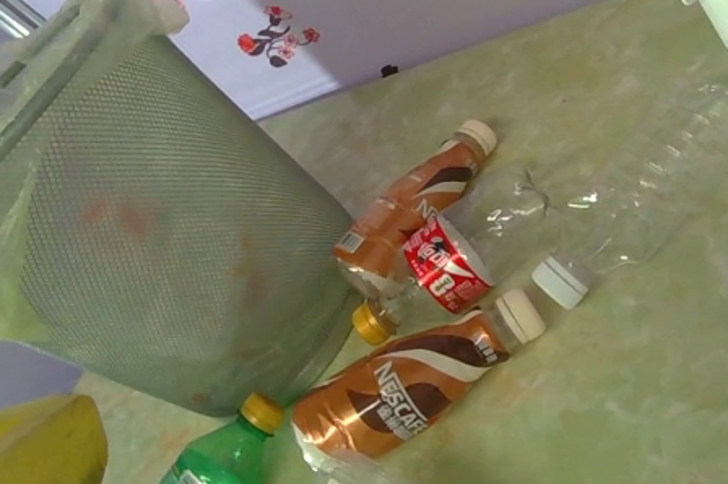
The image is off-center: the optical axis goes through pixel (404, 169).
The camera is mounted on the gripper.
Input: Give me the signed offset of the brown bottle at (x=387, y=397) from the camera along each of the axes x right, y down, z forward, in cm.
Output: (-1.0, 13.4, 37.3)
